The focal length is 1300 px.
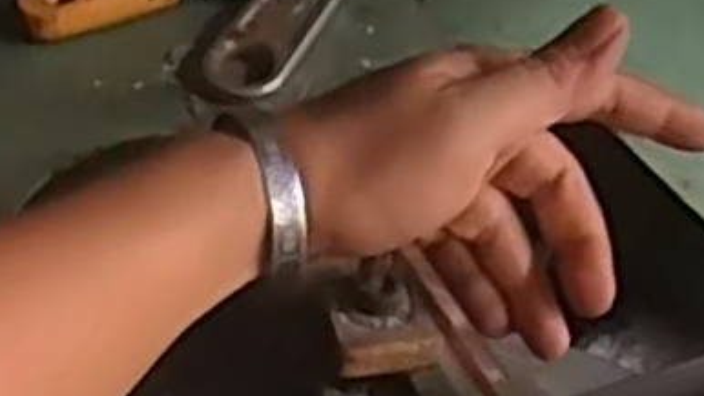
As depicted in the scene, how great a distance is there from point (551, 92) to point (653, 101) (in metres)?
0.06

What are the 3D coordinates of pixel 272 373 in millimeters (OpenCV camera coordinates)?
(-35, 77, 574)

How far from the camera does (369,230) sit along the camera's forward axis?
0.40 metres

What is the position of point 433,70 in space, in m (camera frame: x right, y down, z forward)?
(0.024, -0.038, 0.402)

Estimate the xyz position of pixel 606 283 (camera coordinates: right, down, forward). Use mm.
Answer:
(83, 29, 442)

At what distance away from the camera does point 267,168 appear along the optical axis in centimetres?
39.0

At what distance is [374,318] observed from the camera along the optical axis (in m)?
0.51

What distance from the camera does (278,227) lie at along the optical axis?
0.39 meters

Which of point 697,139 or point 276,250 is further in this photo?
point 697,139

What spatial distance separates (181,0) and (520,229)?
0.674ft

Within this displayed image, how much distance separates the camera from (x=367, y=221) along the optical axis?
0.40m

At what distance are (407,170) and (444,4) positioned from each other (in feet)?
0.76

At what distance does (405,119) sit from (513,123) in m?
0.03

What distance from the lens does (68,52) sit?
0.56 metres

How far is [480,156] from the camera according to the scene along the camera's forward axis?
398mm

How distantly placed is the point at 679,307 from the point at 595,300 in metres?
0.24

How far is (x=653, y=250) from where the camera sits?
26.33 inches

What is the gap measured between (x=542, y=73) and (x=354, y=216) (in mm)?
69

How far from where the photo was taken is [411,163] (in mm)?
392
